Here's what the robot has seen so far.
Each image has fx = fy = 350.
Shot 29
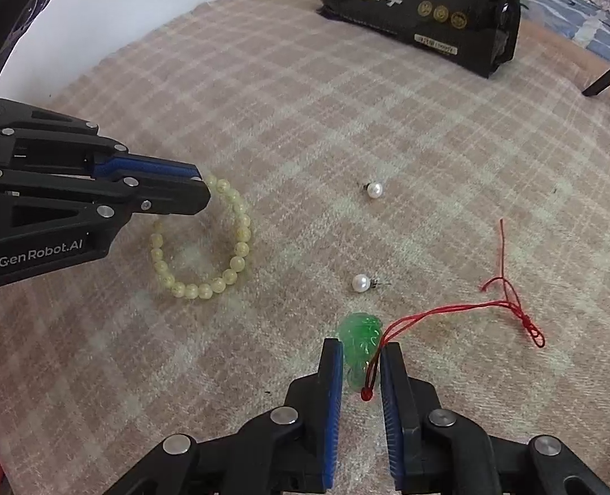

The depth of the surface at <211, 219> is 20.2 centimetres.
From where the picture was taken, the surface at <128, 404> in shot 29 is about 15.0 centimetres away.
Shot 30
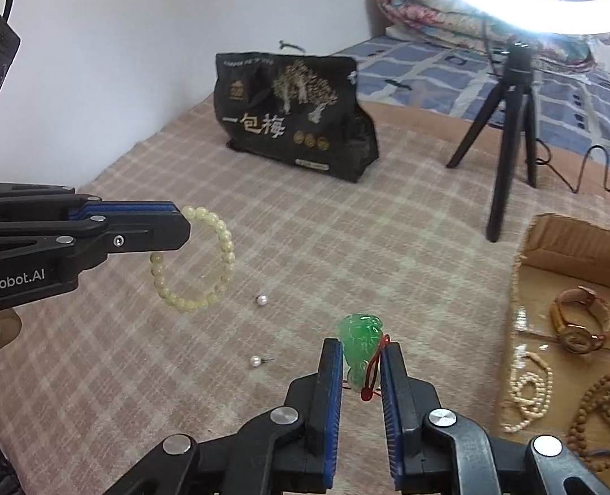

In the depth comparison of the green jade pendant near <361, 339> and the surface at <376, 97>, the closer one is the green jade pendant near <361, 339>.
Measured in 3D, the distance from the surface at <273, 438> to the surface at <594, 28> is 35.0 centimetres.
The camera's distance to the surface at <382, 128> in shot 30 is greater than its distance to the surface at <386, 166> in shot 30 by 7.0 centimetres.
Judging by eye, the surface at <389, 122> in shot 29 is 23.0 centimetres from the camera.
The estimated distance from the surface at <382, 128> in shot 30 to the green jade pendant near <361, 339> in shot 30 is 44.2 centimetres.
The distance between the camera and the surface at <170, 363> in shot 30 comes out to 27.3 centimetres.
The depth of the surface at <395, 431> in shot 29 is 7.0 centimetres.
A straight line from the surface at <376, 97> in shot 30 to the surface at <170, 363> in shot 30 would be 57.3 centimetres long.
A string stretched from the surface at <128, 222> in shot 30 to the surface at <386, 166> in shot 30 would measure 35.1 centimetres.
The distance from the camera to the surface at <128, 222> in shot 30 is 14.0 centimetres.
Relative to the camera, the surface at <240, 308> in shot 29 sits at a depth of 17.0 centimetres.
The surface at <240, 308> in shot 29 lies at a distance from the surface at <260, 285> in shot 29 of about 1.5 centimetres.
